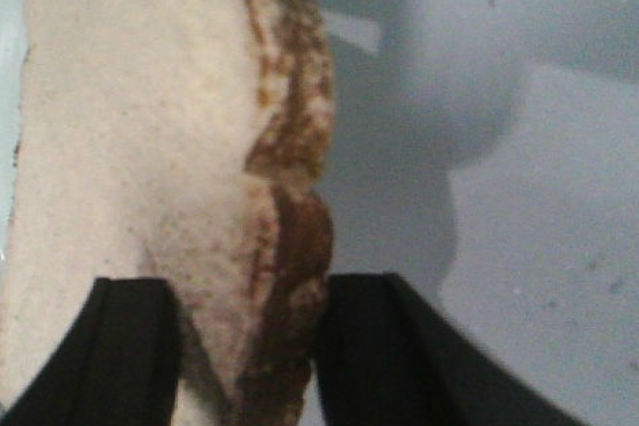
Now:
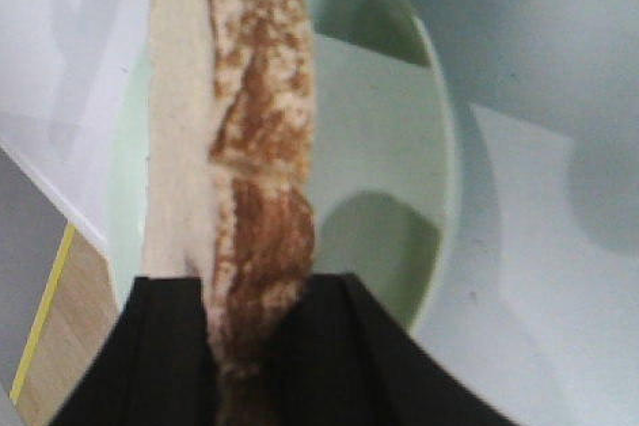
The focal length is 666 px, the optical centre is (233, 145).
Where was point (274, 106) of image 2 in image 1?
moved
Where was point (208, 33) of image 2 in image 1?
moved
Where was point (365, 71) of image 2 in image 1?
out of view
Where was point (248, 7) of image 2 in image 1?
moved
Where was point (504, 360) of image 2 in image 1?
hidden
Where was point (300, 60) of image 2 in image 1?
moved
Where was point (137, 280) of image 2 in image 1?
on the gripper
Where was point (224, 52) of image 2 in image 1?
moved
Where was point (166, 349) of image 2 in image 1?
on the gripper
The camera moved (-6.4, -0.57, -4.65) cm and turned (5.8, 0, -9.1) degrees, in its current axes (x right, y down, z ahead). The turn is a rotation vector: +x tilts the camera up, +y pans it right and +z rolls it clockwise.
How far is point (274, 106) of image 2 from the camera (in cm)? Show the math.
In image 1: it moved, so can't triangulate
Estimated depth ~ 10.3 cm
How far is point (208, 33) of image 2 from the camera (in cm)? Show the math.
In image 1: it moved, so can't triangulate
Estimated depth ~ 10.4 cm
